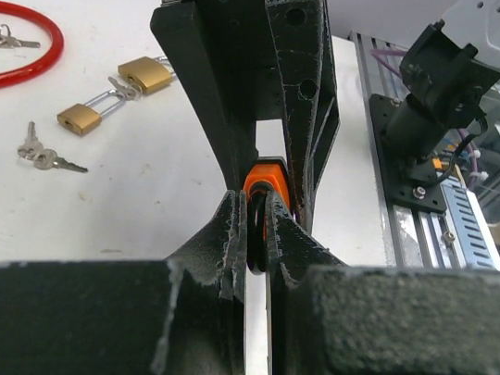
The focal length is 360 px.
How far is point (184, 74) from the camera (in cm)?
16.7
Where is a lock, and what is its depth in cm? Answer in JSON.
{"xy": [79, 119], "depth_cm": 33.8}
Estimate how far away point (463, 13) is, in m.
0.345
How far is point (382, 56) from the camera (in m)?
0.633
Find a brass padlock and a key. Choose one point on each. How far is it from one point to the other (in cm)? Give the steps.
Brass padlock: at (144, 71), depth ≈ 40.7 cm
Key: at (48, 159), depth ≈ 31.0 cm
Difference across the image ≈ 11.1 cm
Depth difference = 40.7 - 31.0 = 9.7 cm
Total distance = √(difference across the image² + depth difference²) = √(11.1² + 9.7²) = 14.7 cm
